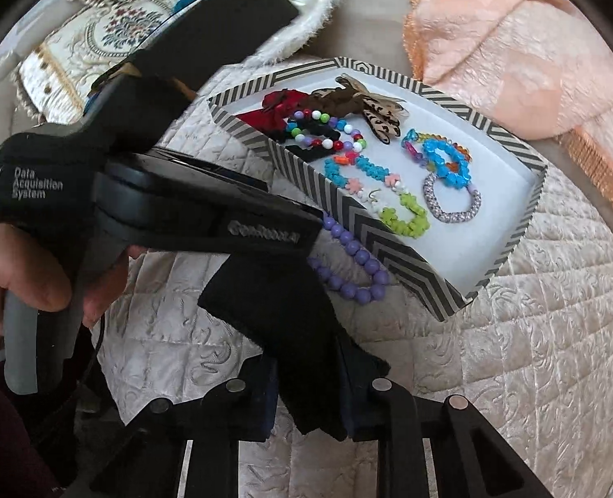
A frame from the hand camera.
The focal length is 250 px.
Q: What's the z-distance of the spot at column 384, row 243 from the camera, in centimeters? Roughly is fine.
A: 14 cm
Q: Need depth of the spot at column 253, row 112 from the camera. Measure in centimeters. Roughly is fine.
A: 25 cm
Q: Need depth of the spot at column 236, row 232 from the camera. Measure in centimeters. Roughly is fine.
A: 7 cm
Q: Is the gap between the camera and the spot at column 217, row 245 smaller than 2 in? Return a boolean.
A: False
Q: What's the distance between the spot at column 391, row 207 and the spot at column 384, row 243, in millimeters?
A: 54 mm
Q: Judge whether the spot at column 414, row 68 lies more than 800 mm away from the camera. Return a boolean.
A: False
